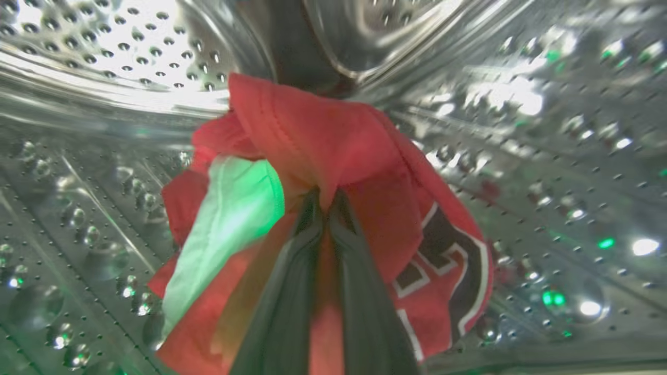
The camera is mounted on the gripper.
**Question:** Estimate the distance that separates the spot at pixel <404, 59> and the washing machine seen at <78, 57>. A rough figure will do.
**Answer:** 27 cm

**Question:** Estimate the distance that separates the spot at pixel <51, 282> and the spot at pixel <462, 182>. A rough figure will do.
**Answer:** 29 cm

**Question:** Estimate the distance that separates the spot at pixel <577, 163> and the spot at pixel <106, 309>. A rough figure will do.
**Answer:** 32 cm

